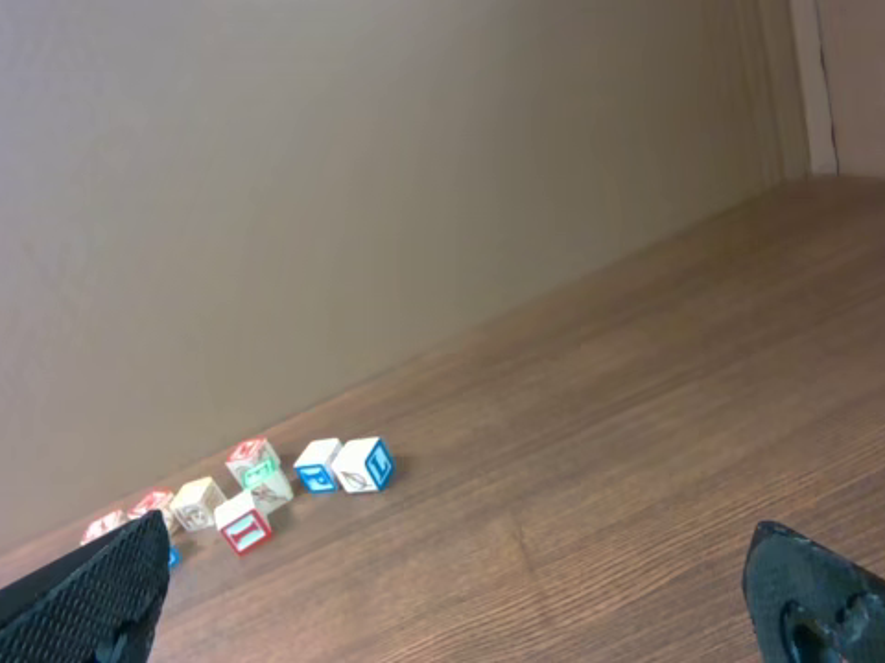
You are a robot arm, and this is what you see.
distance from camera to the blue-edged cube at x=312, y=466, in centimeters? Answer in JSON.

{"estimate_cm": 47.4}

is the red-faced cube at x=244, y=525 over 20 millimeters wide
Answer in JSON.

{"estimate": true}

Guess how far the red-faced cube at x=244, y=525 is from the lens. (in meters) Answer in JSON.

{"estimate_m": 0.447}

